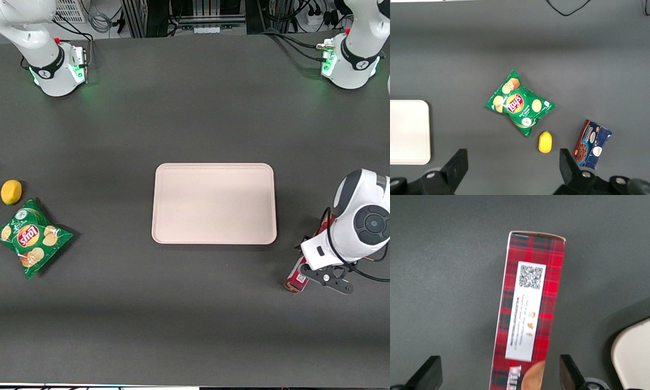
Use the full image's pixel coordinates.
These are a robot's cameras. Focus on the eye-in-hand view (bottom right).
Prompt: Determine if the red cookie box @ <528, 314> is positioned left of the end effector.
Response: no

